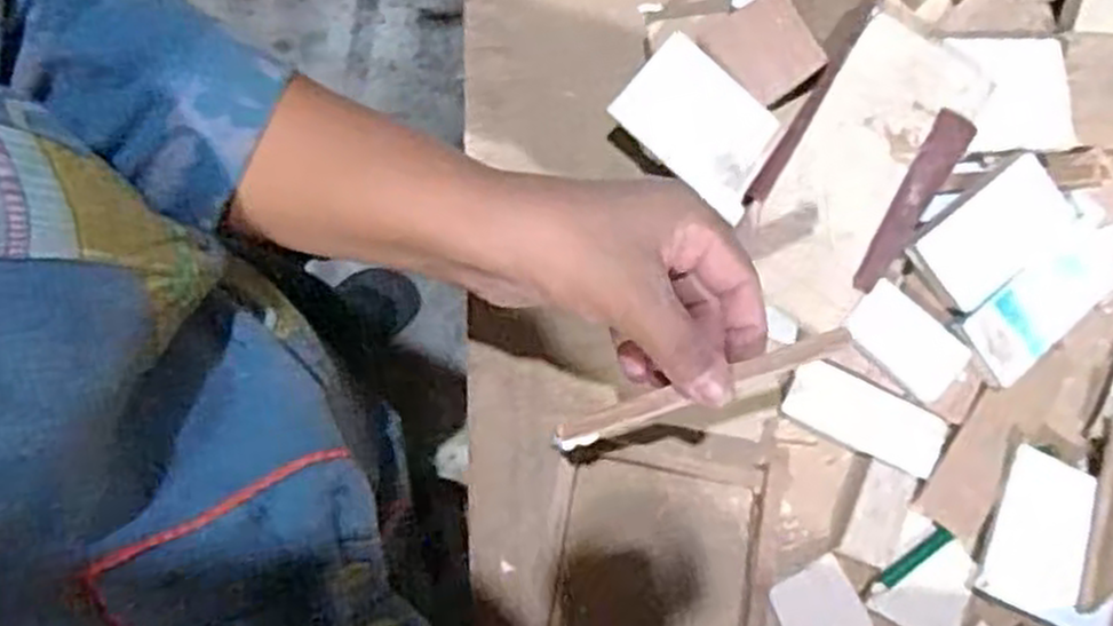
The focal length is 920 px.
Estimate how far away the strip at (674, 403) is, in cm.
37.0
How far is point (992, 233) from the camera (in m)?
0.46
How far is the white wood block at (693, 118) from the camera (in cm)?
47.6
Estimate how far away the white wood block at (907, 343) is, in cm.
45.7
